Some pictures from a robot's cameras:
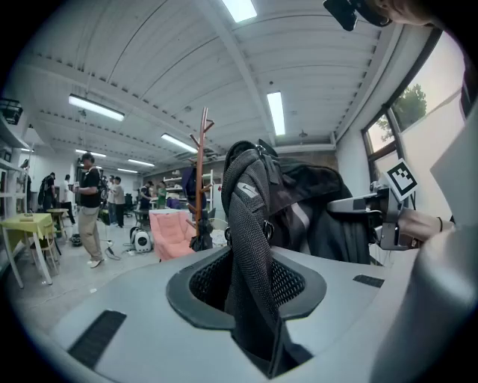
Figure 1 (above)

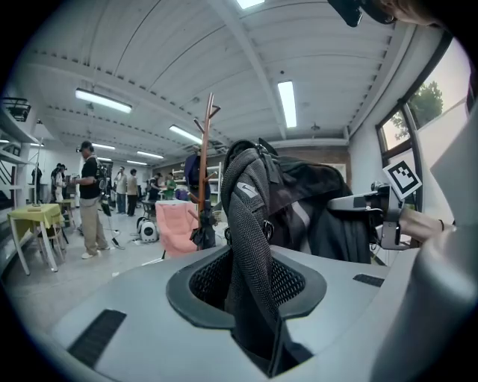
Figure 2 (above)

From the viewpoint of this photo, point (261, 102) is 2.0 m away.
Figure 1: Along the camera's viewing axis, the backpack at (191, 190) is 0.6 m out.
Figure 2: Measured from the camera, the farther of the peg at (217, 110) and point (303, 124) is point (303, 124).
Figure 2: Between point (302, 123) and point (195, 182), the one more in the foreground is point (195, 182).
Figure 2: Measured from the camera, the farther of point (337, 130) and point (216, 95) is point (337, 130).
